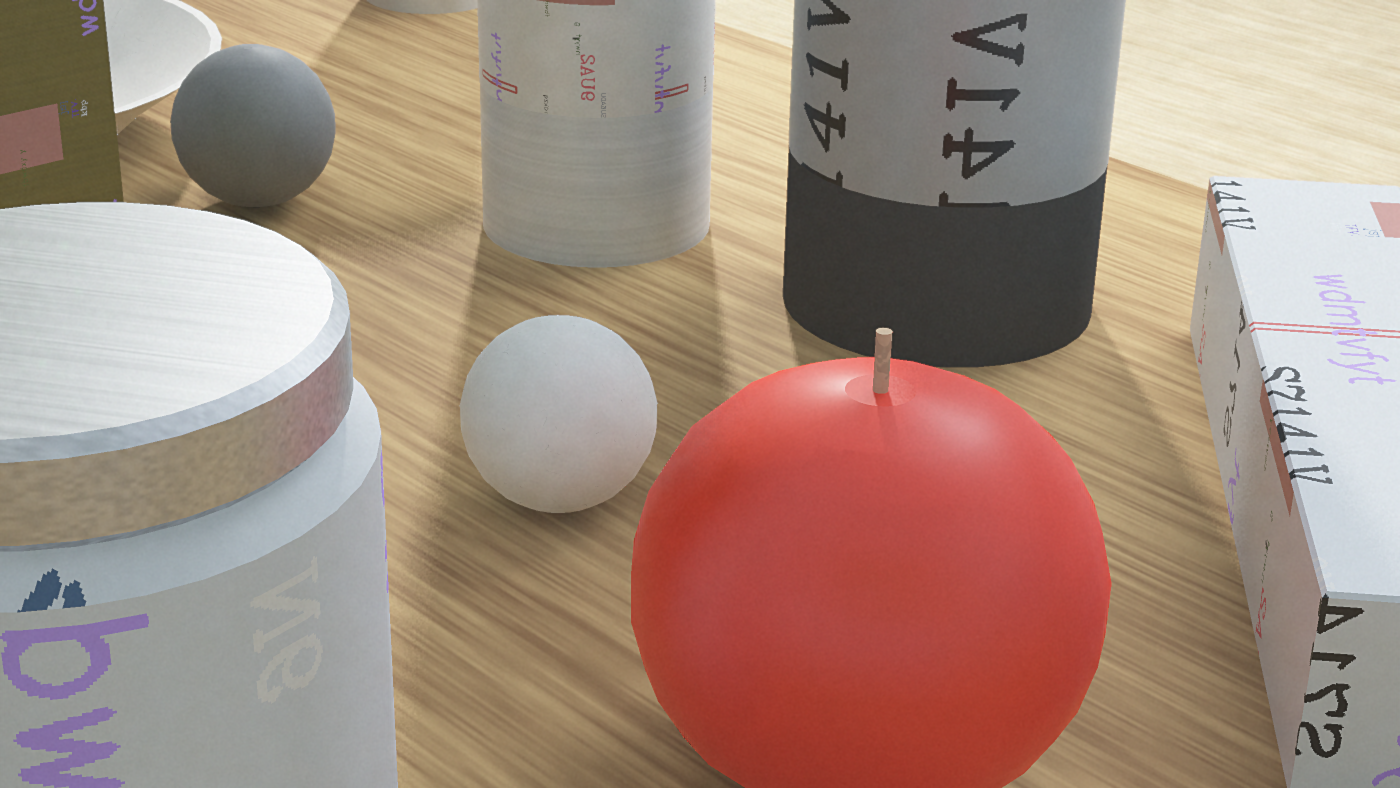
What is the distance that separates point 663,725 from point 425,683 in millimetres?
44

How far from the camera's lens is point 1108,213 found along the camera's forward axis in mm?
615

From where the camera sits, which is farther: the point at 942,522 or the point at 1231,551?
the point at 1231,551

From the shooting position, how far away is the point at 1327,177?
253.2 centimetres

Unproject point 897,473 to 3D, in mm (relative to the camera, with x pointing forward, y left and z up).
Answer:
(340, -30, -12)

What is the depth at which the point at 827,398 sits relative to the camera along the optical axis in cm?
35.4

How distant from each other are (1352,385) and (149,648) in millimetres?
250

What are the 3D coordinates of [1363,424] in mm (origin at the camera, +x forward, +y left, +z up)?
(417, -122, -6)

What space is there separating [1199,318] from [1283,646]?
5.90 inches

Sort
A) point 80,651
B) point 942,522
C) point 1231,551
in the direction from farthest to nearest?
point 1231,551
point 942,522
point 80,651

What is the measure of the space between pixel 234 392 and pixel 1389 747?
8.13 inches

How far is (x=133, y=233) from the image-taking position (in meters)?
0.315

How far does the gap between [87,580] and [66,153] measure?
0.821ft

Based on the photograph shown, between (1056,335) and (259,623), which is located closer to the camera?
(259,623)

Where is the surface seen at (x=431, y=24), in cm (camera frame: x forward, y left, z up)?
(75.2, 8.9, 12.2)

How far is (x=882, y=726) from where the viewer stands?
337 mm

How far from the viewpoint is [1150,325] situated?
0.551m

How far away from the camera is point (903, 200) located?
1.678 feet

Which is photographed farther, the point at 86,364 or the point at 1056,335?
the point at 1056,335

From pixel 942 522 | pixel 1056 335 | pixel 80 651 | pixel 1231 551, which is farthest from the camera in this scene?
pixel 1056 335

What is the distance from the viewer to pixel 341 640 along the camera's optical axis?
29.6cm

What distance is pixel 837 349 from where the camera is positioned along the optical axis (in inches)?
21.07

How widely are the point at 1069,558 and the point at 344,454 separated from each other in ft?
0.381
